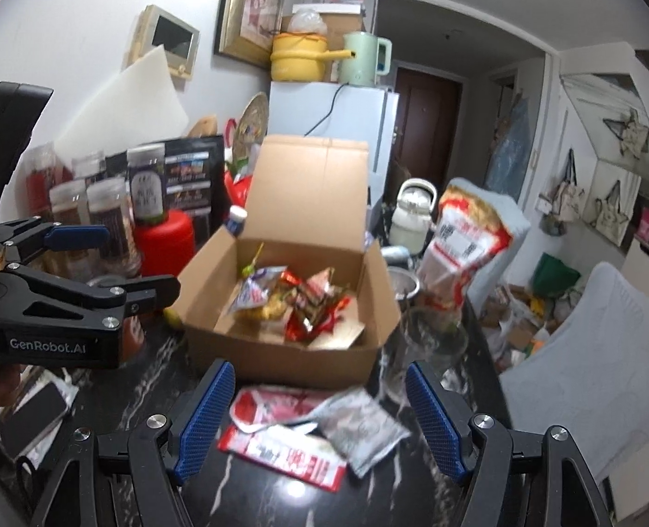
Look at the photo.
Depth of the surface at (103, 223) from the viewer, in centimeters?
about 28.7 cm
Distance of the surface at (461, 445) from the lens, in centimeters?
about 6.4 cm
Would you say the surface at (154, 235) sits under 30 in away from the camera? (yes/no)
yes
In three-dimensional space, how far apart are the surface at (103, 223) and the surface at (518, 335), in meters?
about 1.793 m
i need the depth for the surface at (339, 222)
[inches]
about 20.4 in
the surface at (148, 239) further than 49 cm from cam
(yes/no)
no
